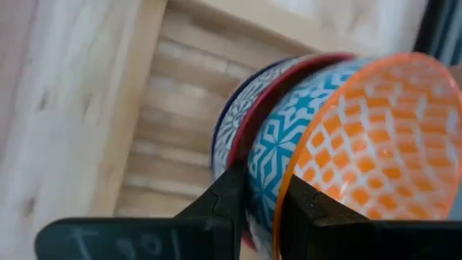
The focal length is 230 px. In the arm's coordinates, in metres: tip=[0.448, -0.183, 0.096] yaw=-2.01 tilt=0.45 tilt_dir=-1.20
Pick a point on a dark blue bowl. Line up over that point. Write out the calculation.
Dark blue bowl: pixel (221, 133)
Spot straight below the gripper: (214, 150)
Offset right in the picture ≈ -0.016 m (measured in the arm's xy plane; from this camera angle, the point appears right of the landing spot)
Offset up in the picture ≈ 0.017 m
Picture right, in the arm's axes = (cos(yaw), sin(yaw)) = (cos(-2.01), sin(-2.01)) = (-0.425, -0.905)
Picture up, in the arm's axes = (-sin(yaw), cos(yaw)) = (0.905, -0.425)
Move = offset right · picture right + offset up · picture up = -0.016 · (-0.425, -0.905) + 0.017 · (0.905, -0.425) = (0.022, 0.007) m
Goal = tip + move = (0.448, -0.183) + (0.022, 0.007) = (0.470, -0.176) m
Length of the move = √(0.022² + 0.007²) = 0.023 m
Lined up before moving (within 0.02 m)? 0.023 ≥ 0.02, so no
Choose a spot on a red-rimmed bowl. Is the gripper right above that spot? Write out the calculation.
Red-rimmed bowl: pixel (249, 114)
Spot straight below the gripper: (214, 150)
Offset right in the picture ≈ -0.009 m (measured in the arm's xy plane; from this camera angle, the point appears right of the landing spot)
Offset up in the picture ≈ 0.026 m
Picture right, in the arm's axes = (cos(yaw), sin(yaw)) = (cos(-2.01), sin(-2.01)) = (-0.425, -0.905)
Picture up, in the arm's axes = (-sin(yaw), cos(yaw)) = (0.905, -0.425)
Move = offset right · picture right + offset up · picture up = -0.009 · (-0.425, -0.905) + 0.026 · (0.905, -0.425) = (0.027, -0.003) m
Goal = tip + move = (0.448, -0.183) + (0.027, -0.003) = (0.475, -0.186) m
Length of the move = √(0.027² + (-0.003)²) = 0.027 m
Lined up (within 0.02 m)? 0.027 ≥ 0.02, so no
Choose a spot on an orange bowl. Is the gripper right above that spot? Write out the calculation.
Orange bowl: pixel (368, 144)
Spot straight below the gripper: (214, 150)
Offset right in the picture ≈ 0.072 m
Offset up in the picture ≈ 0.009 m
Picture right, in the arm's axes = (cos(yaw), sin(yaw)) = (cos(-2.01), sin(-2.01)) = (-0.425, -0.905)
Picture up, in the arm's axes = (-sin(yaw), cos(yaw)) = (0.905, -0.425)
Move = offset right · picture right + offset up · picture up = 0.072 · (-0.425, -0.905) + 0.009 · (0.905, -0.425) = (-0.022, -0.069) m
Goal = tip + move = (0.448, -0.183) + (-0.022, -0.069) = (0.426, -0.252) m
Length of the move = √((-0.022)² + (-0.069)²) = 0.072 m
Lined up (within 0.02 m)? 0.072 ≥ 0.02, so no
